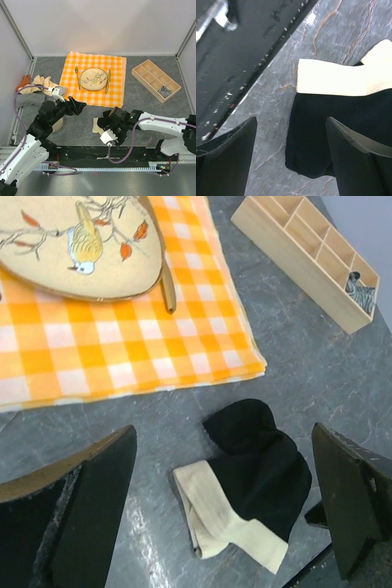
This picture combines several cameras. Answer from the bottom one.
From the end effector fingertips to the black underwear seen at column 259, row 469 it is 225 millimeters.
